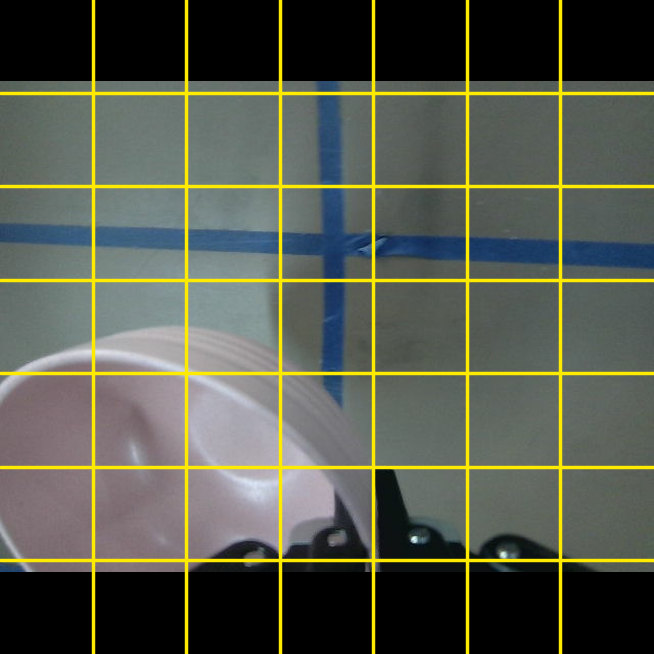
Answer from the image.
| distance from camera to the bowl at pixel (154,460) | 0.185 m |
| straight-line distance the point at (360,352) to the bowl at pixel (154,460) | 0.100 m |
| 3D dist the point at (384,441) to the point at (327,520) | 0.113 m |
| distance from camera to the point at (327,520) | 0.128 m |
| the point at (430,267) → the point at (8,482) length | 0.169 m |
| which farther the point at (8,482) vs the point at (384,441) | the point at (384,441) |
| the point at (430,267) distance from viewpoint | 0.203 m |
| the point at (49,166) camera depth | 0.220 m |
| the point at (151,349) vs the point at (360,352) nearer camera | the point at (151,349) |
